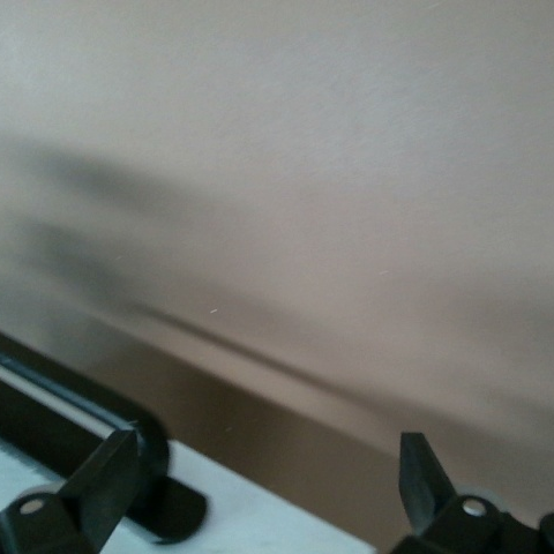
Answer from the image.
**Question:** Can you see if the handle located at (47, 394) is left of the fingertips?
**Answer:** Yep

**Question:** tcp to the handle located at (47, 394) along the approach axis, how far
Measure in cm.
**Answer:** 3.4

